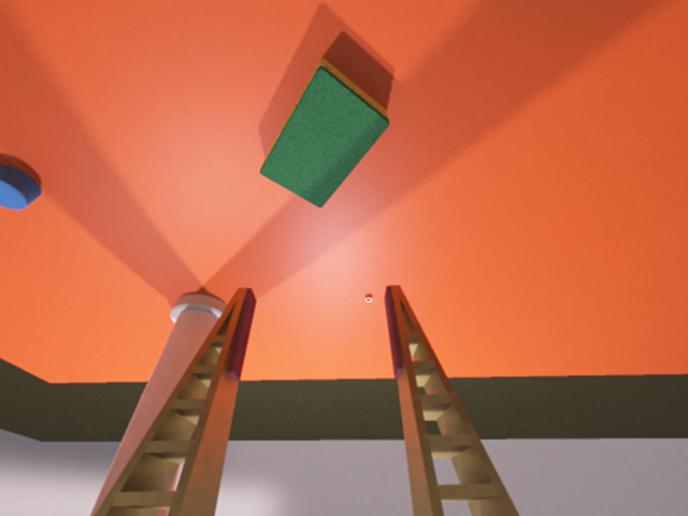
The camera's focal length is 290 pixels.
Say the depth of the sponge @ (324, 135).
240 mm
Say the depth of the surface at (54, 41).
218 mm
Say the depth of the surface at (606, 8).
202 mm
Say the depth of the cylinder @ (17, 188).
286 mm
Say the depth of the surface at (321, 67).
207 mm
